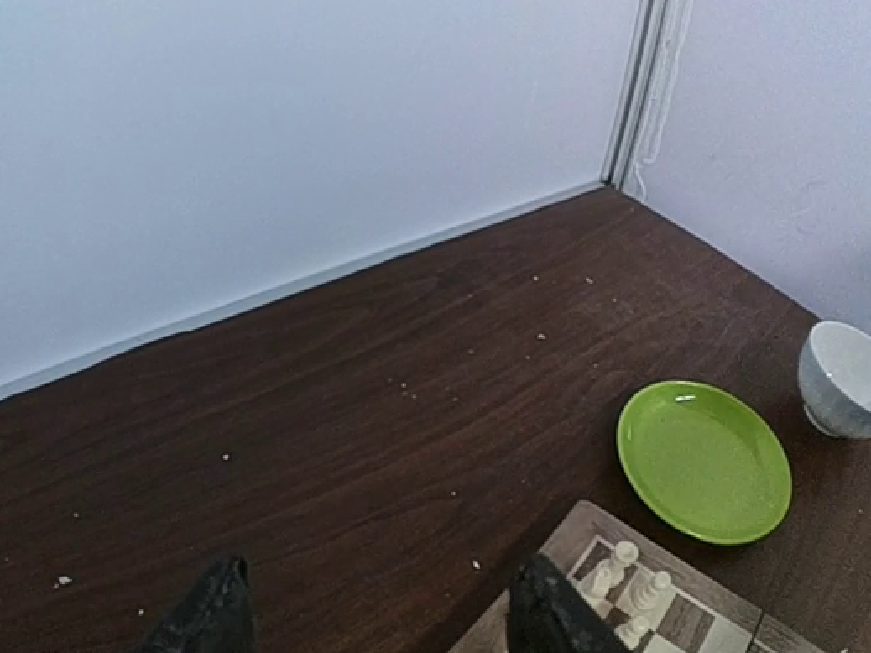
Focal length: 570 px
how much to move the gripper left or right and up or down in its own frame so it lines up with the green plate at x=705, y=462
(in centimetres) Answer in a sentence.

The alignment correction needed for the green plate at x=705, y=462 in the gripper's frame is 24.3 centimetres to the right and 18.0 centimetres down.

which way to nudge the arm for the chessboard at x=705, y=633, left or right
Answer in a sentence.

The side of the gripper that the chessboard at x=705, y=633 is on is the right.

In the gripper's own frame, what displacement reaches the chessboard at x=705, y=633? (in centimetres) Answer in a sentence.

Measured from the fingertips in the gripper's own frame, the chessboard at x=705, y=633 lies 18.4 centimetres to the right, 18.9 centimetres down and 8.0 centimetres forward.

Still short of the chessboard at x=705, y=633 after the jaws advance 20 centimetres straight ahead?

no

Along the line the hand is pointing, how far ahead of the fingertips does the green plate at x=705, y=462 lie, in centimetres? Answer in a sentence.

To be level with the green plate at x=705, y=462, the gripper must still advance 21.6 centimetres.

